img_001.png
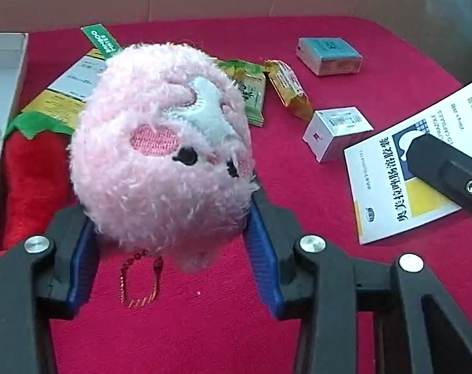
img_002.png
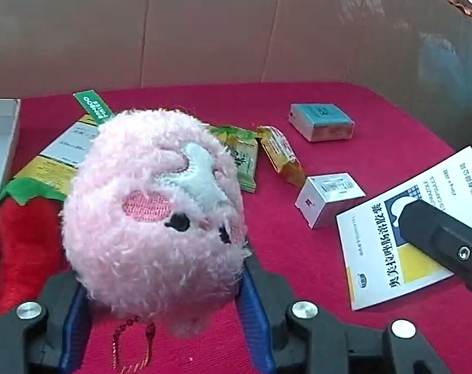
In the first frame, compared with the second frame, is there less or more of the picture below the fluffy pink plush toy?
more
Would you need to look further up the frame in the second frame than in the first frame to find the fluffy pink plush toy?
no
